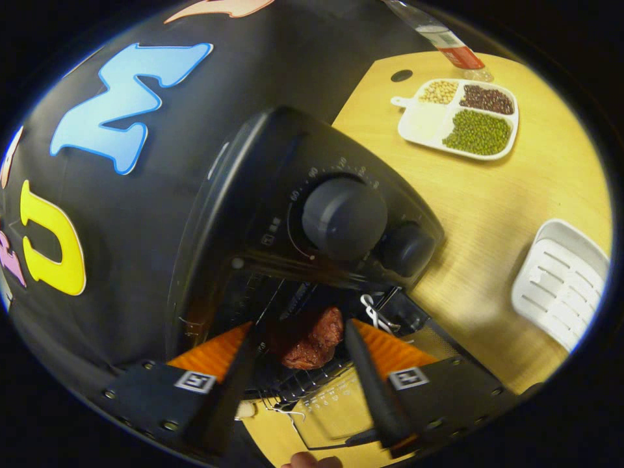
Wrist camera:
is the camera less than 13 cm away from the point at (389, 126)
No.

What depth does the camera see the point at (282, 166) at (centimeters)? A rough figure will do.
About 7 cm.

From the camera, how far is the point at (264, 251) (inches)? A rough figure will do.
About 3 in.

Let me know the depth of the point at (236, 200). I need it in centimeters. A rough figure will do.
About 7 cm.

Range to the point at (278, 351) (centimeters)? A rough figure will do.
About 15 cm.

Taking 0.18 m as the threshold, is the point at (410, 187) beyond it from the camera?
No.

